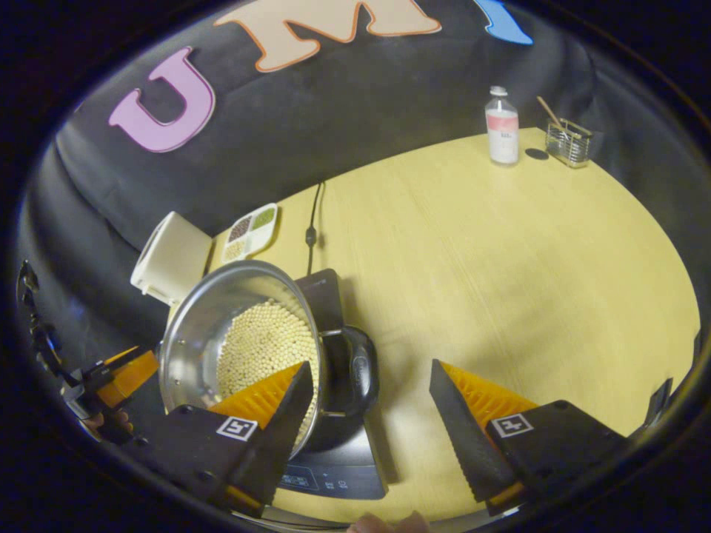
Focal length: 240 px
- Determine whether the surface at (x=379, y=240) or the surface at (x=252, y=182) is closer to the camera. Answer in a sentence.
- Comparing the surface at (x=379, y=240) and the surface at (x=252, y=182), the smaller distance from the camera belongs to the surface at (x=379, y=240).
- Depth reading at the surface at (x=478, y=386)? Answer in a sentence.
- The camera sees the surface at (x=478, y=386) at a depth of 10.0cm.
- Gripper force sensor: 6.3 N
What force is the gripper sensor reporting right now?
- The gripper force sensor reads 6.3 N.
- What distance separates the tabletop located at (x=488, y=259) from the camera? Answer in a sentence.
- The distance from the camera to the tabletop located at (x=488, y=259) is 28.4cm.
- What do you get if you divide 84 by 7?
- It's 12
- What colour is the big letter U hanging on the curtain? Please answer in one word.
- Purple
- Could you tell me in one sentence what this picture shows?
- A fisheye view shows gripper jaws over a wooden table with a metal pot of pale round beans on a cooktop, a divided dish, a bottle and a small wire basket, in front of a black curtain with large colourful letters.
